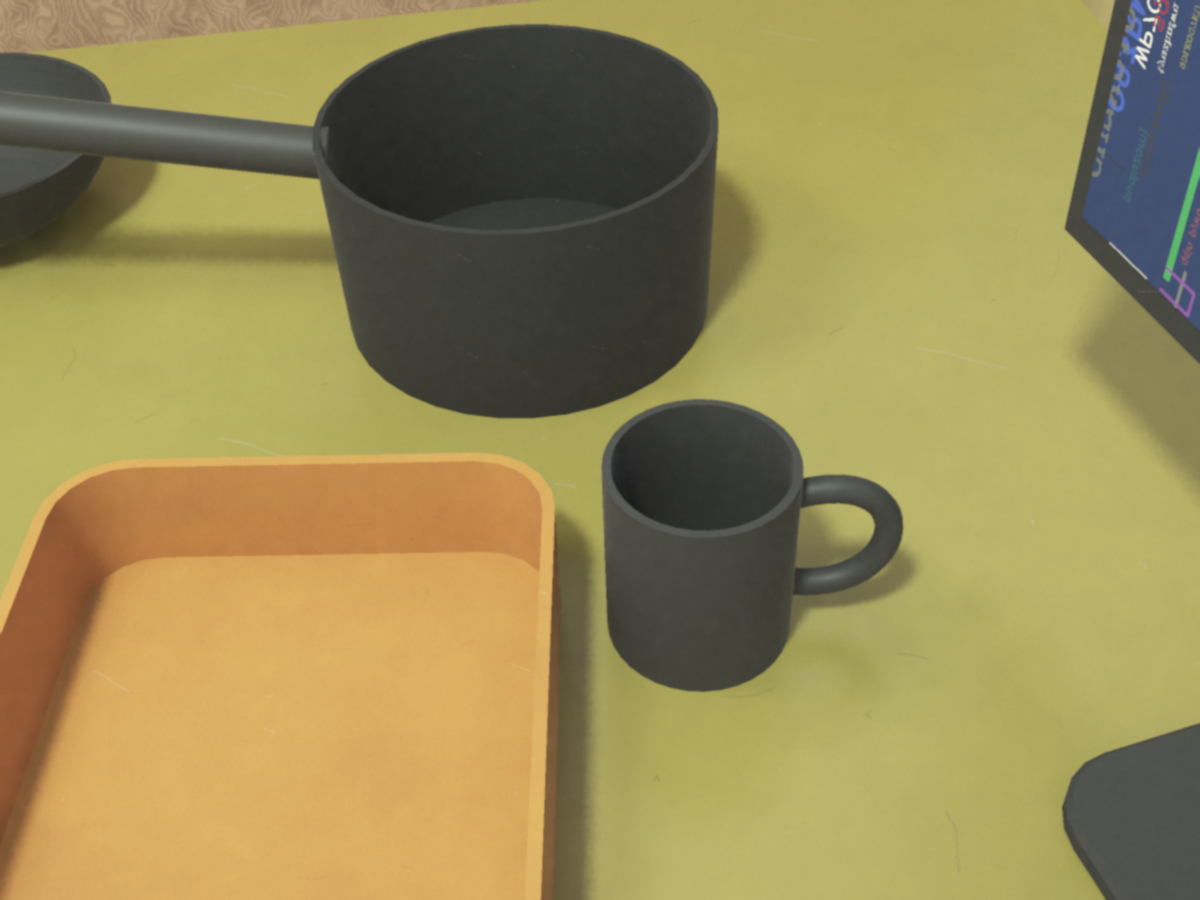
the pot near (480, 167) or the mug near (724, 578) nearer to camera mug
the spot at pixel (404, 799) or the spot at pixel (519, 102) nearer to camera spot at pixel (404, 799)
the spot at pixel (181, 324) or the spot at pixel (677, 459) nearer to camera spot at pixel (677, 459)
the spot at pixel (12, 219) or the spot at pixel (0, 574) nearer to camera spot at pixel (0, 574)
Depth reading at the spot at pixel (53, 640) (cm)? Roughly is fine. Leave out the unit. 52
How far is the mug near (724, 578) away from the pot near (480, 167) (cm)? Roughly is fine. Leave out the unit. 32
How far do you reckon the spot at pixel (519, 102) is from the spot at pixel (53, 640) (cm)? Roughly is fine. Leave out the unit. 33
